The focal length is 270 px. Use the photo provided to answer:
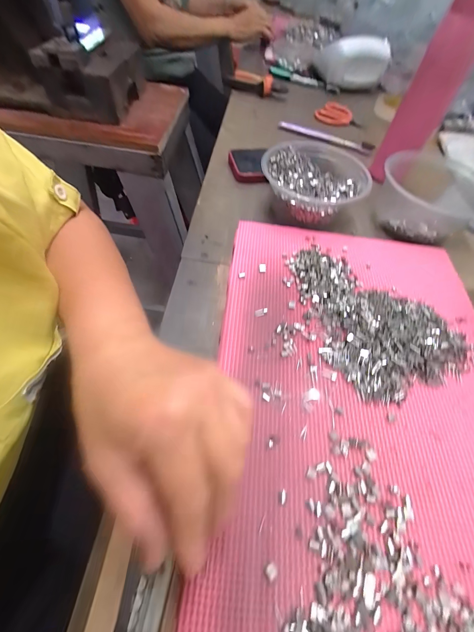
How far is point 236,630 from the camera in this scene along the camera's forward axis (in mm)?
150

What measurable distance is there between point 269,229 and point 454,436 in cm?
27.4

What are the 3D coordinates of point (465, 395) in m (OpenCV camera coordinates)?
(0.205, 0.071, 0.240)

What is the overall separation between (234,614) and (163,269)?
0.69 metres

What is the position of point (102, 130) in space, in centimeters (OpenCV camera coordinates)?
(-27.0, -37.4, 54.0)

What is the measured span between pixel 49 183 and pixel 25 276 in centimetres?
9.8

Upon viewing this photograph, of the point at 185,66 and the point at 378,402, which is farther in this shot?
the point at 185,66

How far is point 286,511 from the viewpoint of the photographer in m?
0.18

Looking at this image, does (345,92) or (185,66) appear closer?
(345,92)

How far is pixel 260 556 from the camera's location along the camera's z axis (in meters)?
0.17

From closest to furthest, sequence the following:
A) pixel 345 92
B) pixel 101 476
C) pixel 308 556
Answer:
pixel 101 476 < pixel 308 556 < pixel 345 92

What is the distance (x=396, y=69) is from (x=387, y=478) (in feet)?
3.11

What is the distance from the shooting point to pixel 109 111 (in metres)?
0.52

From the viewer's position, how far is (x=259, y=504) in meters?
0.18

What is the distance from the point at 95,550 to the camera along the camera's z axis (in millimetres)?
177

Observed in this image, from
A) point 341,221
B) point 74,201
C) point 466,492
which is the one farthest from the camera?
point 341,221

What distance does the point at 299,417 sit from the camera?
216 mm

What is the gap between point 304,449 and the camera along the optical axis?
0.670 ft

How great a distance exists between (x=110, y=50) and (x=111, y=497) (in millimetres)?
780

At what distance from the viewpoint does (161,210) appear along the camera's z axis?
0.63 metres

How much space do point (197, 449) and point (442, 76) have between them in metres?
0.52

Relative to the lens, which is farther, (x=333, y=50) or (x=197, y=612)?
(x=333, y=50)

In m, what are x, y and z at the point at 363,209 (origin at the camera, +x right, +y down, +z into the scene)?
(0.186, -0.157, 0.395)
